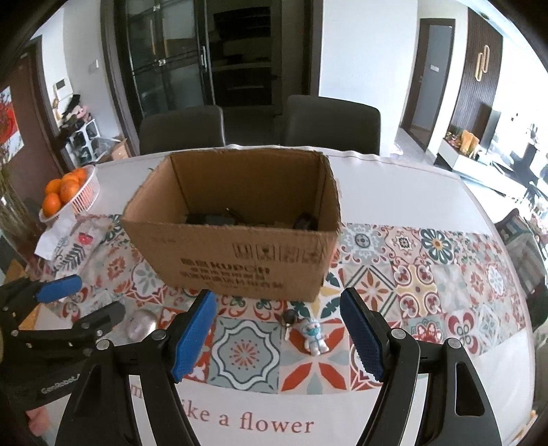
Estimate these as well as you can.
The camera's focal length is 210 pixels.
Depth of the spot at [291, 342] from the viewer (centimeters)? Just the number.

25.6

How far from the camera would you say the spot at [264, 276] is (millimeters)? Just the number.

234

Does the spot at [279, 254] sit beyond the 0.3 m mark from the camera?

no

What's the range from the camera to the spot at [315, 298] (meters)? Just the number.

0.276

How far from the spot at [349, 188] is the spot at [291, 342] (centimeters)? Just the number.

35.2

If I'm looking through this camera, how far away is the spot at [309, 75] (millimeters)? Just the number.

1045

